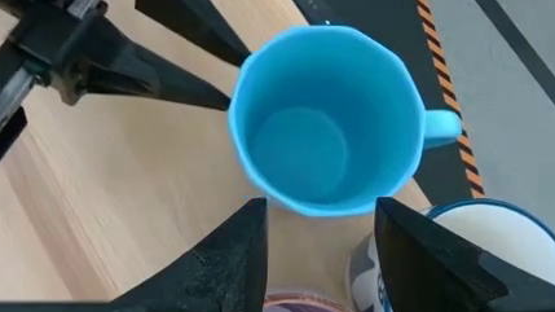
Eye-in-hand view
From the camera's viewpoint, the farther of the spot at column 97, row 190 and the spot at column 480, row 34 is the spot at column 480, row 34.
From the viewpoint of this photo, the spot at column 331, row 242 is 0.27 m away.
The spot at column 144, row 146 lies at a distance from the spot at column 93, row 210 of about 0.05 m.
